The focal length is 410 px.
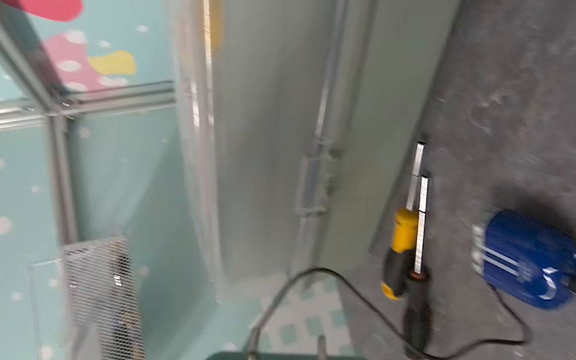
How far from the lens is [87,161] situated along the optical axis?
0.725m

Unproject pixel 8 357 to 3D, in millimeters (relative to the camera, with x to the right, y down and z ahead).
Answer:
(-438, 259, 634)

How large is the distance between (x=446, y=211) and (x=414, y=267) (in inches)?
3.12

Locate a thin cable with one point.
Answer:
[482, 342]

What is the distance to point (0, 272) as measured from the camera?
656 millimetres

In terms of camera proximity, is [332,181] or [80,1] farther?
[80,1]

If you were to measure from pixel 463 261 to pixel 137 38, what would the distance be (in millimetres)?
539

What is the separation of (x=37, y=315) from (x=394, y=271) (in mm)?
568

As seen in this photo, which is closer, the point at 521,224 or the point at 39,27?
the point at 521,224

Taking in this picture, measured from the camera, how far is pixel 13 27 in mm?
536

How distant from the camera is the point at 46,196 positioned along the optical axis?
27.37 inches

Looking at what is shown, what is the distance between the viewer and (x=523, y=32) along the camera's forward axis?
0.941 feet

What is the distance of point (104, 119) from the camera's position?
0.749 metres

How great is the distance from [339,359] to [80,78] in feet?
2.400

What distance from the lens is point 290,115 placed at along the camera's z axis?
352 mm

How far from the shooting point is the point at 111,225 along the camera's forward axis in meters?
0.711

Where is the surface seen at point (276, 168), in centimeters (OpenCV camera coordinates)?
(-1.2, -1.1, 39.5)

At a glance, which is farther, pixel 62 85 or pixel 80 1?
pixel 62 85
